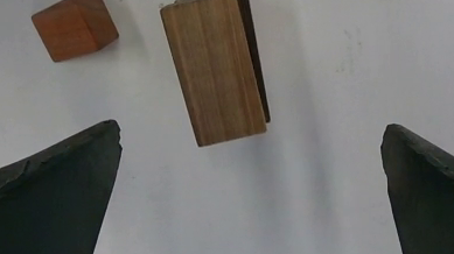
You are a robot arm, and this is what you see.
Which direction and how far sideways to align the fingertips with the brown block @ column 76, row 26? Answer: 9 cm to the left
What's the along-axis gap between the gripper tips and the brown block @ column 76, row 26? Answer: 8 cm
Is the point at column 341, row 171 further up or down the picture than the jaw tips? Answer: down
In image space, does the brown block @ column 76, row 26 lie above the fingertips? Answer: yes
